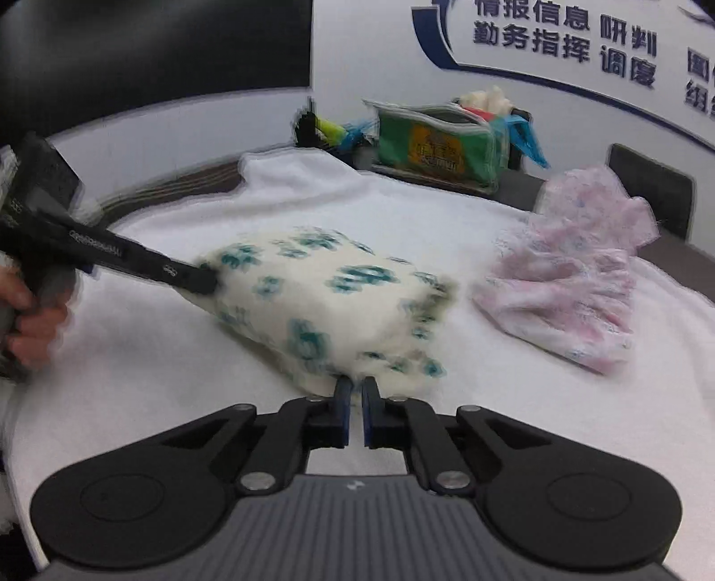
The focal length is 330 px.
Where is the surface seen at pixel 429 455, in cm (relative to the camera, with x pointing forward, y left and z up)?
(6.6, -1.5, -3.3)

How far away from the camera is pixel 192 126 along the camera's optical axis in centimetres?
173.9

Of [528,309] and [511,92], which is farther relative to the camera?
[511,92]

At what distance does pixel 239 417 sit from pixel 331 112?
308.5 centimetres

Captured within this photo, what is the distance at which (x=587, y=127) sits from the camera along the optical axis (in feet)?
5.342

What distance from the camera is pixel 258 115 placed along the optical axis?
2.096 m

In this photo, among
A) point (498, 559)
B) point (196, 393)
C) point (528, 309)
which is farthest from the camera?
point (528, 309)

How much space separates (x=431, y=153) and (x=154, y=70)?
187.2cm

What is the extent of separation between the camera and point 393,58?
7.033 feet

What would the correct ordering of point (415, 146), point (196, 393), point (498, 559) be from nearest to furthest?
point (498, 559)
point (196, 393)
point (415, 146)

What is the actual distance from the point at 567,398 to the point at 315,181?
19.84 inches

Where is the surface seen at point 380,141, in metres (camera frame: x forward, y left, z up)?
(0.673, -0.048, 0.360)

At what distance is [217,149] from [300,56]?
1.050 metres

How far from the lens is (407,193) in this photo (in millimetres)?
571

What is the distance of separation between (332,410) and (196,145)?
228.4 centimetres

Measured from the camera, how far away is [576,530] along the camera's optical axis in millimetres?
36

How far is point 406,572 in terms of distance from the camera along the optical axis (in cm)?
3.4

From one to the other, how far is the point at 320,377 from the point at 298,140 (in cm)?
77.1

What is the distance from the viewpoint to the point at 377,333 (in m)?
0.164

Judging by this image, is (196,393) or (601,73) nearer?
(196,393)

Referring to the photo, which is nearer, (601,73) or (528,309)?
(528,309)

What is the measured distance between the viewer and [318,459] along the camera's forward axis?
6.83 inches

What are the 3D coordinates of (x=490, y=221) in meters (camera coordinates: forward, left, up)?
(0.502, -0.215, 0.136)
